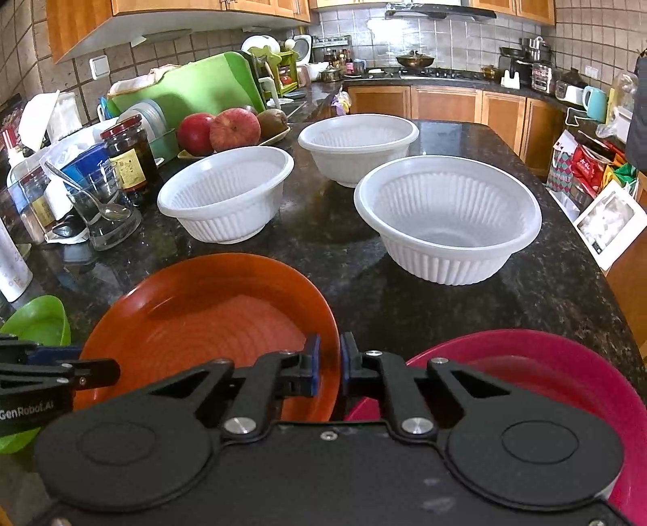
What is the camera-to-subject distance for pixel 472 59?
2.17 meters

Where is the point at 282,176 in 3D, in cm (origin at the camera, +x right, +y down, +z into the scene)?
(-3.8, -7.1, 23.0)

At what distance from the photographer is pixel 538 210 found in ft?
0.52

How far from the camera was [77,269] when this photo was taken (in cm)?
27.8

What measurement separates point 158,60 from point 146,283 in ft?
4.42

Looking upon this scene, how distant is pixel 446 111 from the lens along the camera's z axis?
2101 millimetres

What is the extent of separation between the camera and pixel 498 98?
1.89 m

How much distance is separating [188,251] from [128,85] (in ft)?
1.90

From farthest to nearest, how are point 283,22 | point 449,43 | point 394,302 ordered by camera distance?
point 449,43 → point 283,22 → point 394,302

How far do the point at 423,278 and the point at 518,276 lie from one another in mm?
82

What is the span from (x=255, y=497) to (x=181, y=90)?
708mm

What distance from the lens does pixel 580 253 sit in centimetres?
20.7

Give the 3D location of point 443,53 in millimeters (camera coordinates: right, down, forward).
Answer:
(1072, -2024, 2198)

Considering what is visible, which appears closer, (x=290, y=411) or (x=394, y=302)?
(x=290, y=411)

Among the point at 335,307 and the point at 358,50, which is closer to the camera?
the point at 335,307

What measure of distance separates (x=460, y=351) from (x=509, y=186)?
0.13 m

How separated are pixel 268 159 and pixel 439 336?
0.23 metres

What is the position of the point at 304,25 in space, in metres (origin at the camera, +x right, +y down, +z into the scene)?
(-0.247, -2.202, 2.112)

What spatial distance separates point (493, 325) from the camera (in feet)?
0.56

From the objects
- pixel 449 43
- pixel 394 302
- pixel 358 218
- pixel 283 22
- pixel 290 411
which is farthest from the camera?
pixel 449 43

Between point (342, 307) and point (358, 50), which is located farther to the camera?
point (358, 50)

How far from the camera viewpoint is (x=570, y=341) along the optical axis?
0.412ft

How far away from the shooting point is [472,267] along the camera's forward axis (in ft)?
0.54
